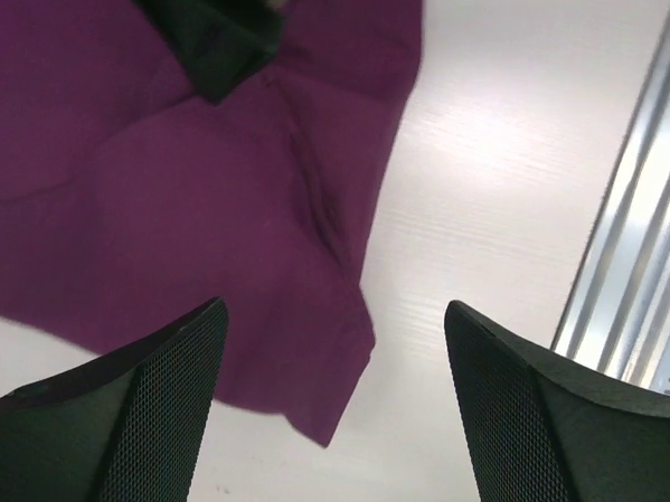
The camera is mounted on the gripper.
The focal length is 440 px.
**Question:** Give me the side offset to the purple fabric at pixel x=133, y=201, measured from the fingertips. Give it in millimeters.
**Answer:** Left: 156 millimeters.

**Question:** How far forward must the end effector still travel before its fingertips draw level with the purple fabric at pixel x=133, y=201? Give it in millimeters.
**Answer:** Around 164 millimeters.

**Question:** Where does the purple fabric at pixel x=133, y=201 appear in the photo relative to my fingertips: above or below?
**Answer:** Above.

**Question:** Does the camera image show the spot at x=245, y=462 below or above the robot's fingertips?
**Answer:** Below.

